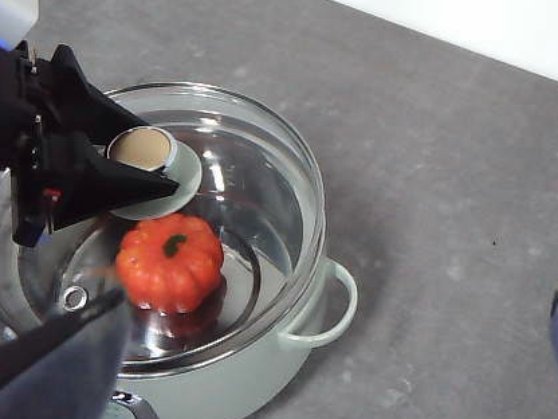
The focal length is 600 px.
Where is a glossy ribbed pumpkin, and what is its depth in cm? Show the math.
Position in the image: (171, 262)
Edge pixels: (116, 264), (221, 264)
Size in pixels = 221 - 116 = 105 px
Actual size ≈ 7.9 cm
Depth = focal length * actual size / size in pixels = 600 * 7.9 / 105 = 45.1 cm
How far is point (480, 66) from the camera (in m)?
0.797
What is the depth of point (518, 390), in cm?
52.1
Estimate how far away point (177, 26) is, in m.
0.806
